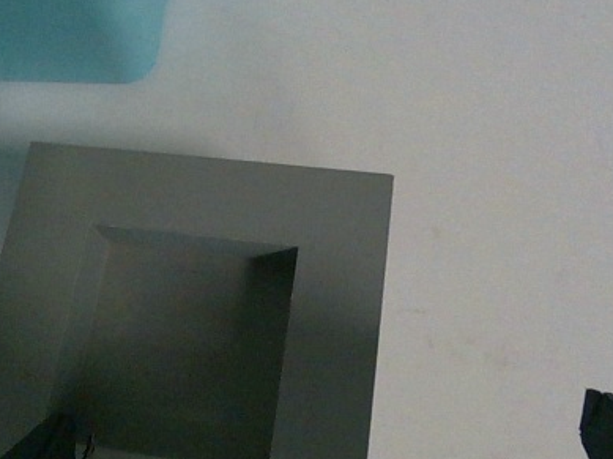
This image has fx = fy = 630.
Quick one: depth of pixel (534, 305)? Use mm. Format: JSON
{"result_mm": 218}
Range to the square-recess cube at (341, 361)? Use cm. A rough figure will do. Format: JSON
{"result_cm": 13}
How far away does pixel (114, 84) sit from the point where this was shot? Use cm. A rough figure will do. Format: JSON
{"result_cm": 25}
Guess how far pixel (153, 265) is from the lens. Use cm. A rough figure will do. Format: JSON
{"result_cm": 15}
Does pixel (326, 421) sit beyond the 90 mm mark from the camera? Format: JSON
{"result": true}
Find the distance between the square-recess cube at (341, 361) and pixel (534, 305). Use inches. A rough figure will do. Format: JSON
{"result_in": 4}
